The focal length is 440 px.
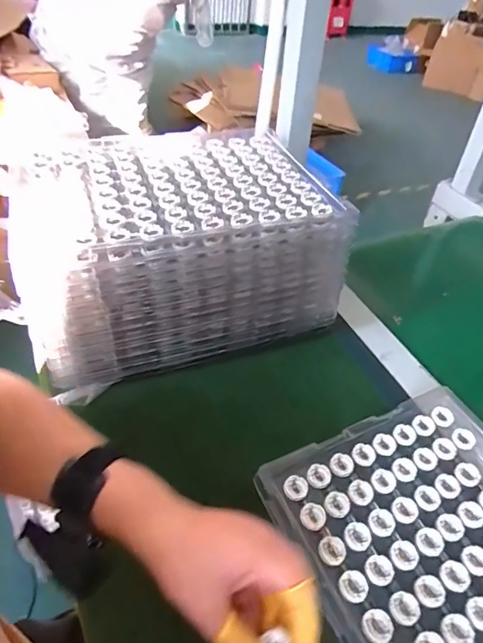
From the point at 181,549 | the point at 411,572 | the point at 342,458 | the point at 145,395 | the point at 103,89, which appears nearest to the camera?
the point at 181,549

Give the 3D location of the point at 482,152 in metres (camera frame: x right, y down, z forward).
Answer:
(0.493, -0.347, 0.908)

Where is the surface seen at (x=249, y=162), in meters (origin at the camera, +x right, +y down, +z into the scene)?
(0.011, -0.206, 0.574)

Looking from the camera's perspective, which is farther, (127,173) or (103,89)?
(103,89)

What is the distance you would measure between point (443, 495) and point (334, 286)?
0.841 feet

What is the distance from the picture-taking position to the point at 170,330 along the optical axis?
0.487m

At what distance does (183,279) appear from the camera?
0.455 meters

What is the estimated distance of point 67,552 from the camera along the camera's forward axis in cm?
31.7

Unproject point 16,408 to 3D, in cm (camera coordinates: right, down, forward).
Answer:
(-17.3, 6.7, 34.2)

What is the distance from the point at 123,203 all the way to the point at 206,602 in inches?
14.88

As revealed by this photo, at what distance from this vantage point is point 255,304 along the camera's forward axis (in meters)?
0.515

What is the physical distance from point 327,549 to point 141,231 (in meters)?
0.341

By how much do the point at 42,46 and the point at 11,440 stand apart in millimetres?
2486

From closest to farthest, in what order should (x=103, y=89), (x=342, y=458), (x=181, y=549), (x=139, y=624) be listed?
(x=181, y=549) → (x=139, y=624) → (x=342, y=458) → (x=103, y=89)

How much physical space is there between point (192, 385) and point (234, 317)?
9.5cm

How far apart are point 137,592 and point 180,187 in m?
0.402

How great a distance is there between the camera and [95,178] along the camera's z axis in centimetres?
51.8

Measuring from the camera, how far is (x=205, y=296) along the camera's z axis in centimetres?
47.8

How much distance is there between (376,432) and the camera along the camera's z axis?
19.11 inches

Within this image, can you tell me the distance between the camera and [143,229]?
437 mm

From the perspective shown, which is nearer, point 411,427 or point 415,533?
point 415,533

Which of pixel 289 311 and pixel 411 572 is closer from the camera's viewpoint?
pixel 411 572

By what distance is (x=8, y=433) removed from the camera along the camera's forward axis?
33.3 centimetres
